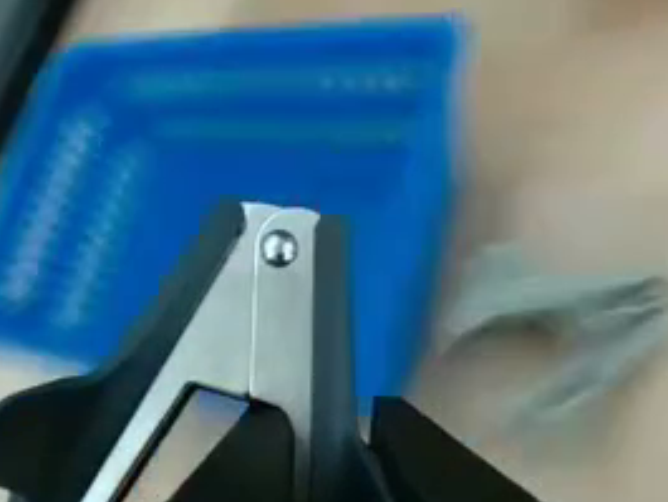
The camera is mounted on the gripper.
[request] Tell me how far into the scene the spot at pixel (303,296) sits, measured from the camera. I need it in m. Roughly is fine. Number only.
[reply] 0.11
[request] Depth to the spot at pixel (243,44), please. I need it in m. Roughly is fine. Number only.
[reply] 0.25
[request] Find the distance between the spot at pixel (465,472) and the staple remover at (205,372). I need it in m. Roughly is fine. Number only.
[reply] 0.04
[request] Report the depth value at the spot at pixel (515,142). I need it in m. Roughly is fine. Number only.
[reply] 0.27
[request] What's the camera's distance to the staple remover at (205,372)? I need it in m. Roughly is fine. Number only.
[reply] 0.11
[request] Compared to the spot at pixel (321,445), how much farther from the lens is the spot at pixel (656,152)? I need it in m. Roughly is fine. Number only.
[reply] 0.15
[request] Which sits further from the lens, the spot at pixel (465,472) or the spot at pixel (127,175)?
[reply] spot at pixel (127,175)
